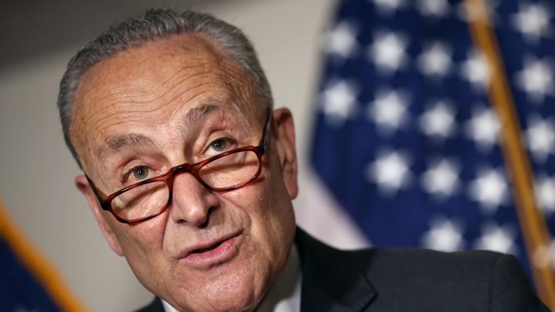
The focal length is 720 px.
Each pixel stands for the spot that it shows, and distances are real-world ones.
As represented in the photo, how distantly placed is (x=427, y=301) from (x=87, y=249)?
8.87ft

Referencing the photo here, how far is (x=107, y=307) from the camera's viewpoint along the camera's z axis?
4.03m

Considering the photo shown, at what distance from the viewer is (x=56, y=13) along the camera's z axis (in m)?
4.22

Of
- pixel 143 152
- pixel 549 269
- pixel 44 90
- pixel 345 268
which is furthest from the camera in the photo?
pixel 44 90

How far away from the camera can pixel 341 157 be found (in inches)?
151

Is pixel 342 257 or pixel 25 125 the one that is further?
pixel 25 125

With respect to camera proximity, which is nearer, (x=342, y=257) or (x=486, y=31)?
(x=342, y=257)

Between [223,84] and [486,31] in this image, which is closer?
[223,84]

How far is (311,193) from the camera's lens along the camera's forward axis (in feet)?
12.4

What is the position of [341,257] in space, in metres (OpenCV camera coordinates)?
(0.18, 0.29, 2.07)

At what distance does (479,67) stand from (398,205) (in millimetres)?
831

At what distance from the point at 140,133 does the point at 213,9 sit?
2587 mm

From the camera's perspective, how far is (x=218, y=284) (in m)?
1.63

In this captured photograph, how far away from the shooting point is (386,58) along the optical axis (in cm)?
388

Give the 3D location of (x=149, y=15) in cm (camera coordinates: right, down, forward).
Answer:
(-34, -38, 193)

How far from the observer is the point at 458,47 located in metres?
3.81

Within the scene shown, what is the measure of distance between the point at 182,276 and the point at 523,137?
2555 mm

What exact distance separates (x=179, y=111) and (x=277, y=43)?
2504mm

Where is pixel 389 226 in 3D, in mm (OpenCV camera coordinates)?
(587, 368, 3773)

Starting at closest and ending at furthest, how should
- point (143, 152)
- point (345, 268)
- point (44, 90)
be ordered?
point (143, 152)
point (345, 268)
point (44, 90)

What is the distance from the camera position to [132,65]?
1763 mm

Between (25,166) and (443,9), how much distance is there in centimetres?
255

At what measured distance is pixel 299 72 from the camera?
4051 mm
